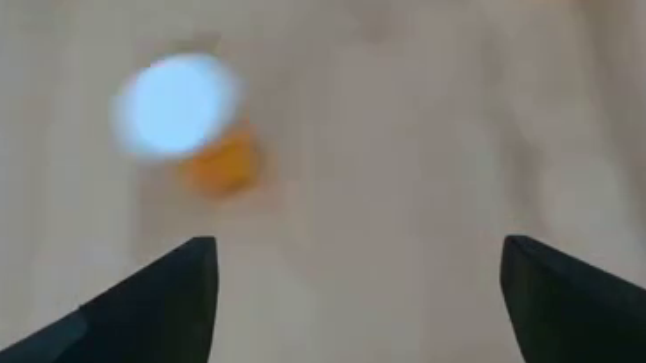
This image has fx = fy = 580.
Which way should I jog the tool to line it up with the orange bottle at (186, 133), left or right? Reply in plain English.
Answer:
In the photo, the orange bottle at (186, 133) is found to the left of the gripper.
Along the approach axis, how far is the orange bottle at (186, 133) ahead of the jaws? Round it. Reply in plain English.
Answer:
Along the gripper's pointing direction, the orange bottle at (186, 133) lies ahead of the fingertips by 5 inches.
